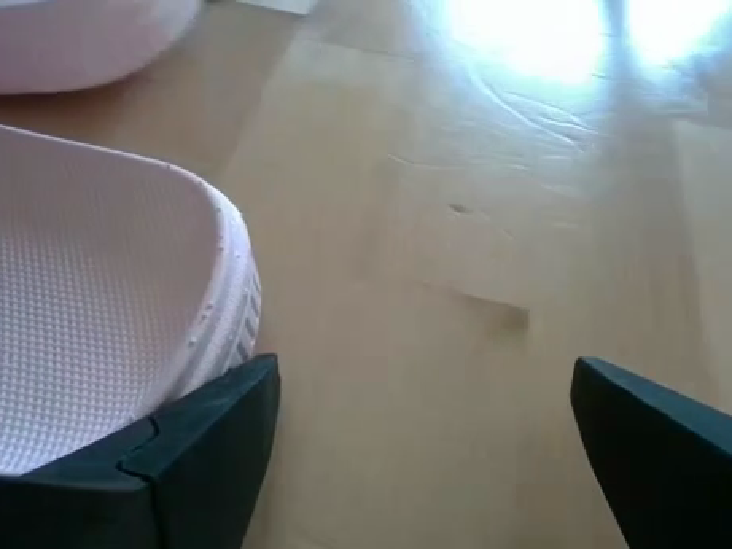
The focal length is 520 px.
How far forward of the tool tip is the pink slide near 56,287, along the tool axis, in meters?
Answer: roughly 0.016 m
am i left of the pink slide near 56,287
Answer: no
